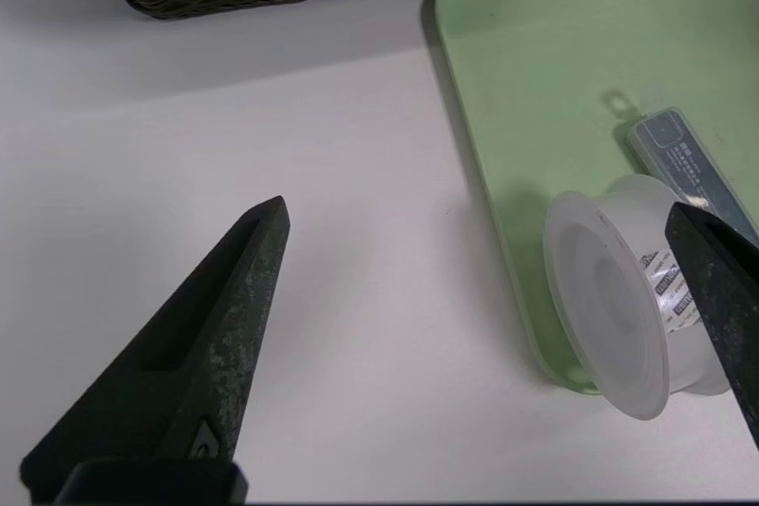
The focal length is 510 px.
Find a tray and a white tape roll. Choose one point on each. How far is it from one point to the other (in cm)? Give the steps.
Tray: at (748, 33), depth ≈ 34.0 cm
White tape roll: at (646, 340), depth ≈ 19.6 cm
Gap in the image plane ≈ 21.8 cm
Depth gap = 34.0 − 19.6 = 14.4 cm
Straight-line distance = √(gap in the image plane² + depth gap²) = √(21.8² + 14.4²) = 26.1 cm
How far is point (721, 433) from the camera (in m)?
0.278
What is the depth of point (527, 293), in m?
0.285
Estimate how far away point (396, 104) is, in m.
0.306
